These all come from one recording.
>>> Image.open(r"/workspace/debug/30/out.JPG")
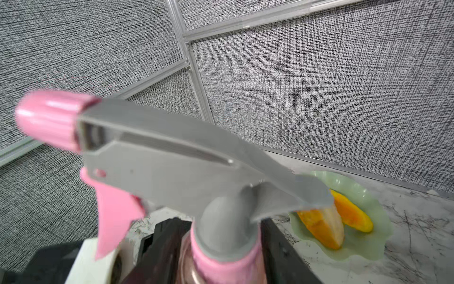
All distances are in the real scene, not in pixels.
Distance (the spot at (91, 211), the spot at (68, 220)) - 2 inches.
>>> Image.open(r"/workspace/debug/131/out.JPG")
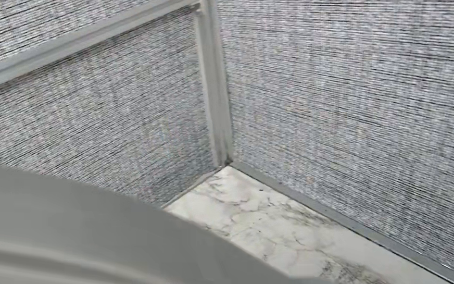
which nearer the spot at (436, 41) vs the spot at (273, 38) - The spot at (436, 41).
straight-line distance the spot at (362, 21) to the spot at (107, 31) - 16 inches.
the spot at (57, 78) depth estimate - 24 inches.
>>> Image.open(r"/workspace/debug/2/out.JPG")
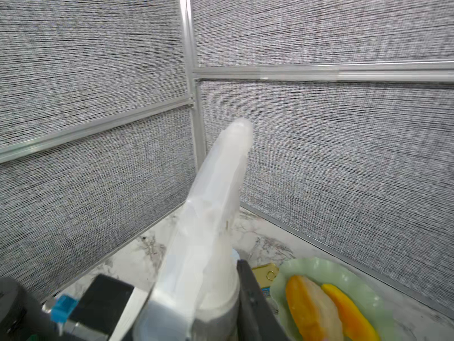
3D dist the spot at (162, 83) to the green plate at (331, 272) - 29 inches.
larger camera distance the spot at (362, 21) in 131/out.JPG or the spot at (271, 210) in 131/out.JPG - The spot at (271, 210) in 131/out.JPG.
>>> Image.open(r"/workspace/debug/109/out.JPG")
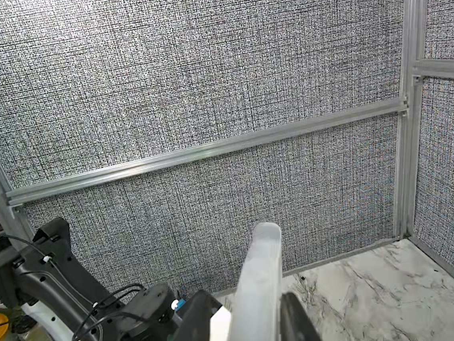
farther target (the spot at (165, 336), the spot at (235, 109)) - The spot at (235, 109).
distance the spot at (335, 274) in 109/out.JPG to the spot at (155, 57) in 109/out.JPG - 28 inches.
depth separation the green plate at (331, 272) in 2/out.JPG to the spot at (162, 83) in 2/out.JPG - 5 inches.
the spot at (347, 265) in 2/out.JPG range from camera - 23 inches.
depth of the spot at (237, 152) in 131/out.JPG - 36 inches.
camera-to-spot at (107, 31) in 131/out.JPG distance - 25 inches.
